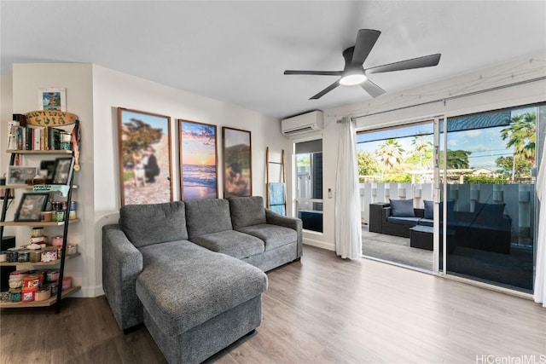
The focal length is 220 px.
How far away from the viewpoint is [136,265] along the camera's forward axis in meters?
1.75

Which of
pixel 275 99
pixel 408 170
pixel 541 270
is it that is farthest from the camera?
pixel 408 170

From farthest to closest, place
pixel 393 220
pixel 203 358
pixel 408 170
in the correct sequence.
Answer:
pixel 408 170 → pixel 393 220 → pixel 203 358

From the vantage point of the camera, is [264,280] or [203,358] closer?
[203,358]

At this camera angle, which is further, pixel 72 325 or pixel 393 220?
pixel 393 220

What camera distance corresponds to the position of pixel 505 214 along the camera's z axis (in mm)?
2438

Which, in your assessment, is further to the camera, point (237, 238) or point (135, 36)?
point (237, 238)

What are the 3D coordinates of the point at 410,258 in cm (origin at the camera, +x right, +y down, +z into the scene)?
(217, 121, 342)

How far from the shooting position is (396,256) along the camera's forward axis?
11.6 feet

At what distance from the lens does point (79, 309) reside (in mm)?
2059

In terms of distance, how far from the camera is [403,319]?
189cm

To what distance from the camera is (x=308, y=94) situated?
312cm

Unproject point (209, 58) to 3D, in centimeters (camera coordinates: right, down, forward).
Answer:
(-65, -126, 220)

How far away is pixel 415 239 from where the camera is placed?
398cm

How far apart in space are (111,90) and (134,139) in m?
0.56

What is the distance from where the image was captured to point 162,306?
1.31 m

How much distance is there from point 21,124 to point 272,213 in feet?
10.1

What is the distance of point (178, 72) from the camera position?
249 cm

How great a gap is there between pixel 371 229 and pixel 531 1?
455 centimetres

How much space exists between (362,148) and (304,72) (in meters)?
5.04

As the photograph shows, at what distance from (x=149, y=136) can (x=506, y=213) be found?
4.25m

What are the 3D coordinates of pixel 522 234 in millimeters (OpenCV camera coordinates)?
(2697, 572, 2346)

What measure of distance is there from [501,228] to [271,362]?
9.43 feet
